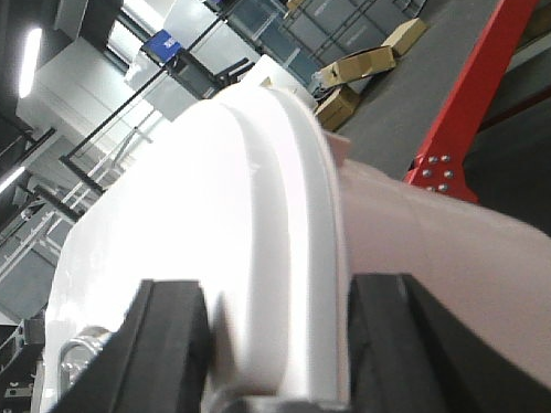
[request] Hey, which is nearer the camera, pixel (520, 283) or pixel (385, 406)?
[reply] pixel (385, 406)
[request] What depth does the camera see pixel (71, 331) at? I need it in centimeters. Leave out the unit.
[reply] 19.8
[request] Could you estimate how far pixel (293, 233) is from the camera? I need it in centimeters. Leave out the unit.
[reply] 12.5
[request] is pixel (532, 282) further away than 36 centimeters from cam
Answer yes or no.
[reply] No.
[request] What is the distance between the camera and pixel (98, 232)? I need it in centimeters. Leave out the unit.
[reply] 21.0
[request] From this vantage point, how far off is pixel (209, 410)? I need it in centimeters. Leave out the unit.
[reply] 10.9
